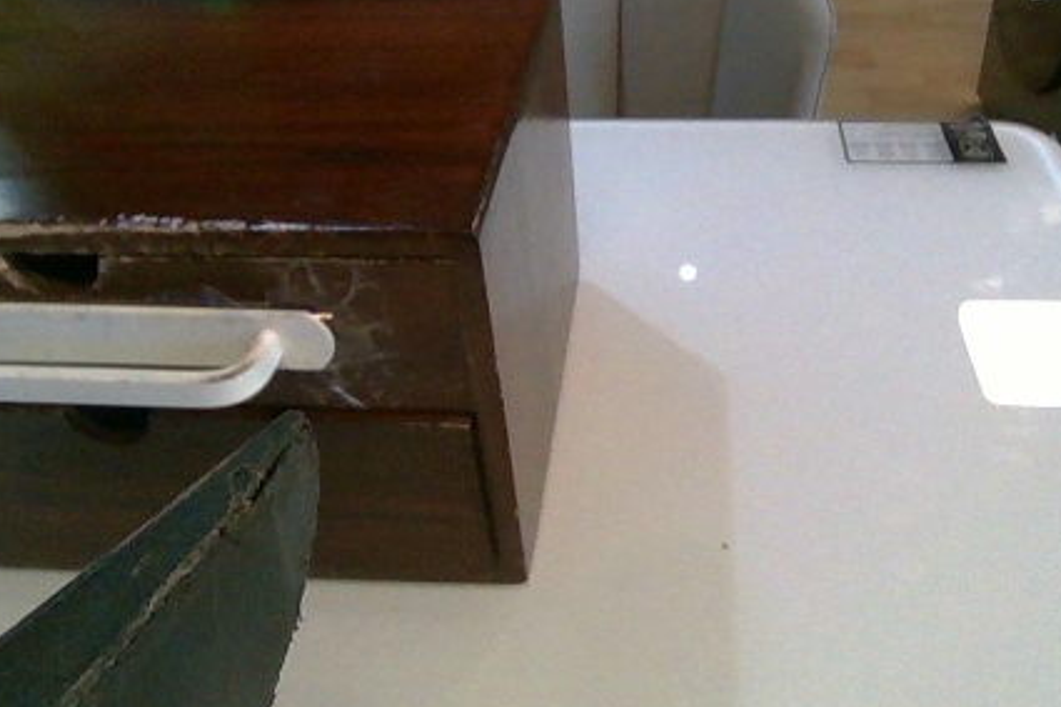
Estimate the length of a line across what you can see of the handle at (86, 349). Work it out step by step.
True span: about 4.1 cm
Edge pixels: (84, 406), (88, 306)
Apparent span = sqrt((88 - 84)^2 + (406 - 306)^2) = 100 px
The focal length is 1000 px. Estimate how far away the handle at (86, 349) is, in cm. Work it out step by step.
Distance = focal length * true span / apparent span = 1000 * 4.1 / 100 = 41.0 cm
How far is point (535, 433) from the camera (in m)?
0.498
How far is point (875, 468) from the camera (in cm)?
56.0
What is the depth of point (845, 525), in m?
0.524
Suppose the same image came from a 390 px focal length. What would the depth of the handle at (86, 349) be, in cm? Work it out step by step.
Distance = focal length * true span / apparent span = 390 * 4.1 / 100 = 16.0 cm
